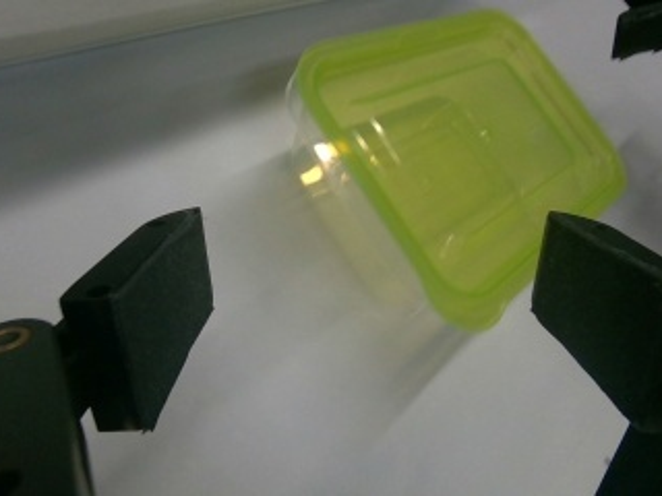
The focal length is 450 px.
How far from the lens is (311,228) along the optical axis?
18.9cm

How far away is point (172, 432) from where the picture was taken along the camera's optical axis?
0.454ft

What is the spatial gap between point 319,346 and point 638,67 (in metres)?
0.426

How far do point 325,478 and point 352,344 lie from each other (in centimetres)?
4.8

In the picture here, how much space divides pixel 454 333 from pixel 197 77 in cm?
15.8

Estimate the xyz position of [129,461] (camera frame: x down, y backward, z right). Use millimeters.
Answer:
(62, -131, -58)

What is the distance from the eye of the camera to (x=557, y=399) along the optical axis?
0.682 feet

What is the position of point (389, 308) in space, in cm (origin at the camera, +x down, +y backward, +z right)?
(2.6, -18.9, 2.5)

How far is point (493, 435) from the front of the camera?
0.607 ft

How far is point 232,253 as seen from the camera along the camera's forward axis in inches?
6.70

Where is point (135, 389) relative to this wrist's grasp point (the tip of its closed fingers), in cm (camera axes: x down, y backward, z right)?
(2.7, 3.5, -3.9)

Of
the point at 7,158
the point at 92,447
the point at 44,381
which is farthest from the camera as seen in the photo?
the point at 7,158

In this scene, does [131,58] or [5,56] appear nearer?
[5,56]

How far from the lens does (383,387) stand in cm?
17.3

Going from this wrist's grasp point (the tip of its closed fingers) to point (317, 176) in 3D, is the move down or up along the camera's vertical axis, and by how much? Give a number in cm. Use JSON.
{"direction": "up", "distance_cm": 2.7}

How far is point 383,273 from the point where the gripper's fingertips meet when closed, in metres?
0.090

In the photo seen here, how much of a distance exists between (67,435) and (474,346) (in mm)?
177

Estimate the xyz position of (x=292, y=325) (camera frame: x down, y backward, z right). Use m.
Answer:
(0.029, -0.168, -0.014)

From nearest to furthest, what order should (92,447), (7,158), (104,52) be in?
(92,447) < (7,158) < (104,52)

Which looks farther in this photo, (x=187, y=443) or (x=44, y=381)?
(x=187, y=443)

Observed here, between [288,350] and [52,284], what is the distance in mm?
79

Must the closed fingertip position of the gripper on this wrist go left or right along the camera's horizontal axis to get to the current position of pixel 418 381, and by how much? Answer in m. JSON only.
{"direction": "right", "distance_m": 0.028}

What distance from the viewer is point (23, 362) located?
0.063 meters

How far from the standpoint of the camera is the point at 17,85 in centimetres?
16.0

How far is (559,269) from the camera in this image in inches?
3.83

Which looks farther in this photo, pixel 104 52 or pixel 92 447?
pixel 104 52

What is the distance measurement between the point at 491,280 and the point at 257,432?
0.306ft
